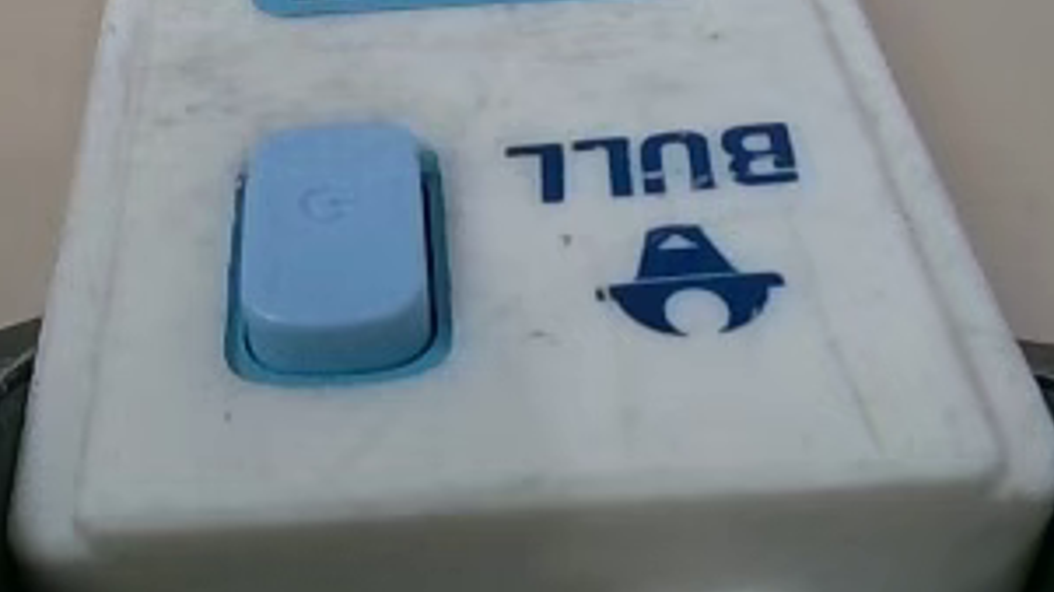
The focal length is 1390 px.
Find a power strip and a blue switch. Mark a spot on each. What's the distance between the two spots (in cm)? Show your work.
Power strip: at (530, 366), depth: about 7.5 cm
Blue switch: at (334, 250), depth: about 7.7 cm
Offset across the image: about 1.2 cm
Depth offset = 7.7 - 7.5 = 0.2 cm
Straight-line distance = sqrt(offset across the image^2 + depth offset^2) = sqrt(1.2^2 + 0.2^2) = 1.2 cm
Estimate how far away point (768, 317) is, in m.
0.076
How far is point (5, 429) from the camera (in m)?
0.077
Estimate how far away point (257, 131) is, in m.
0.090
